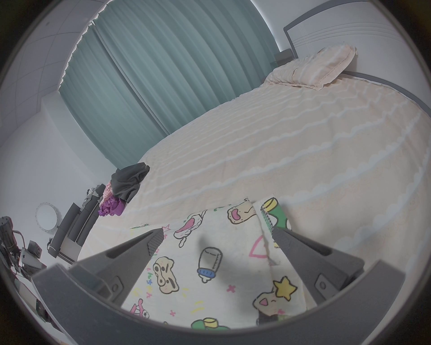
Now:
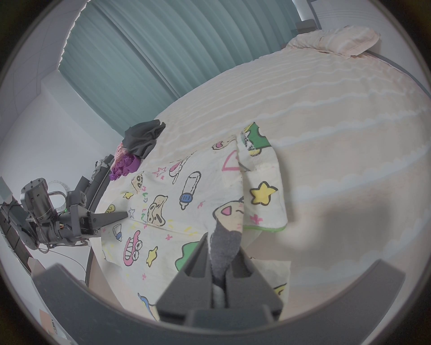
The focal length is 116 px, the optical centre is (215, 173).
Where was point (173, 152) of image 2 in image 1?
[148, 207]
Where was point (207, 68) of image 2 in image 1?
[193, 106]
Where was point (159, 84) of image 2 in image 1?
[150, 120]
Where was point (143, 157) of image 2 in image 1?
[128, 201]
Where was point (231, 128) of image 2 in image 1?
[190, 194]
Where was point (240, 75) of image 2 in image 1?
[217, 119]
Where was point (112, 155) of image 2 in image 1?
[103, 187]
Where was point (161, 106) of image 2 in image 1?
[151, 140]
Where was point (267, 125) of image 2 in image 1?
[215, 197]
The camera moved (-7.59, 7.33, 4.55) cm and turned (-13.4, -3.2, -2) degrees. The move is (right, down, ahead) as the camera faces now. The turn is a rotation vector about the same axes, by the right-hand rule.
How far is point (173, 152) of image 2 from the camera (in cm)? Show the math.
In image 1: (148, 207)
Lens distortion: too large to triangulate
Depth ≈ 29.9 cm
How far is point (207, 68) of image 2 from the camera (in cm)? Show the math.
In image 1: (193, 106)
Lens distortion: too large to triangulate
Depth ≈ 103.3 cm
